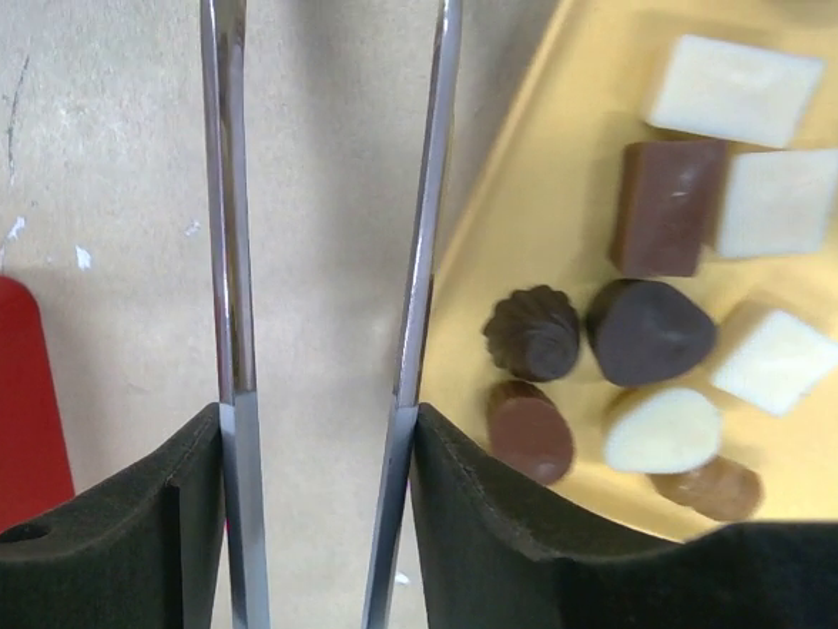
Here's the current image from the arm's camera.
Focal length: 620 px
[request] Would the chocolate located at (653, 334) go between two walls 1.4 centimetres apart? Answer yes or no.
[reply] No.
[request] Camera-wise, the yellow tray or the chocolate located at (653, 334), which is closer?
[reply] The chocolate.
